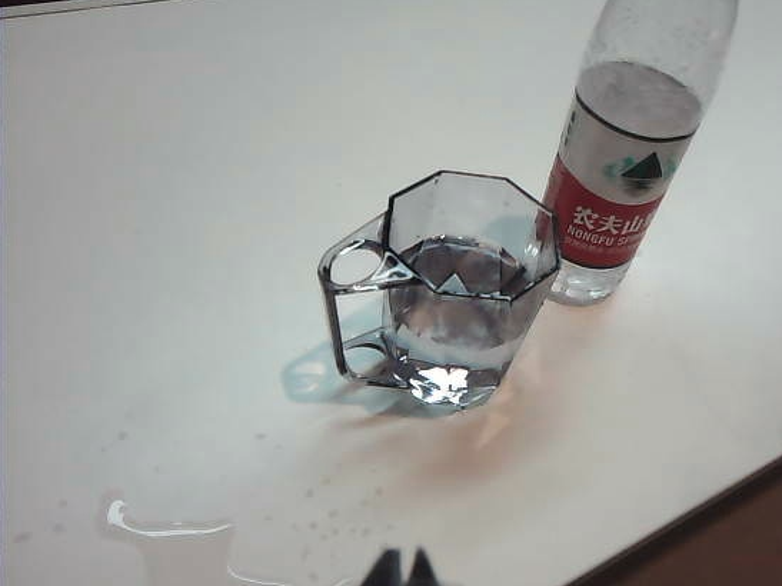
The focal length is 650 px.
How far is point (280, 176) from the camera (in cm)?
43.5
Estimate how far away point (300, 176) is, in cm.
43.8
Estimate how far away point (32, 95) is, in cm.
44.8
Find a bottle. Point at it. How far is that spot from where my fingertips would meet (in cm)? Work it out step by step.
Where the fingertips would meet: pixel (404, 576), depth ≈ 9.5 cm
Bottle: pixel (658, 46), depth ≈ 26.9 cm
Forward = object depth - fingertip depth = 26.9 - 9.5 = 17.4 cm
Right of the fingertips ≈ 8.8 cm
Down from the fingertips ≈ -14.9 cm
Distance = √(forward² + right² + down²) = √(17.4² + 8.8² + (-14.9)²) = 24.5 cm
